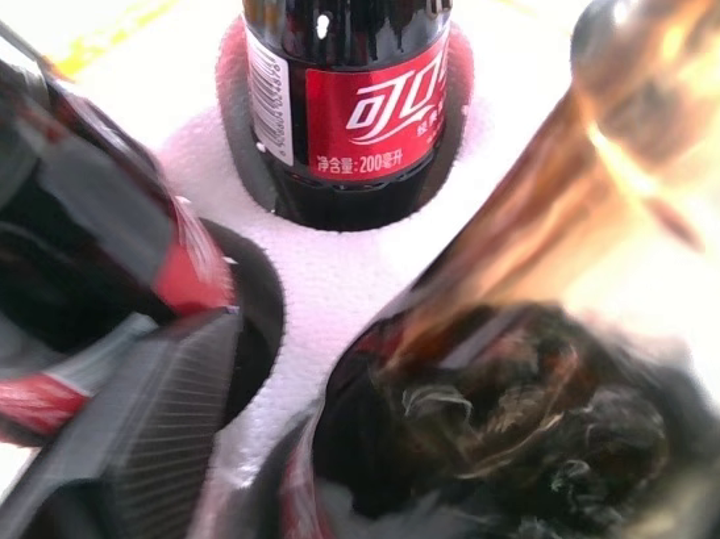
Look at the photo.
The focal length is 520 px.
> Out of the point at x=349, y=80 and the point at x=250, y=235, which is closer in?
point at x=349, y=80
> depth of the point at x=271, y=199
In mm, please.
147
> How far into the scene is the point at x=382, y=163, counting from the camera, in mm?
136
> Relative to the camera, is the point at x=159, y=513 nearer than the point at x=277, y=287? Answer yes or no.
yes
> Camera-to-point at x=308, y=204 range, in mm?
145
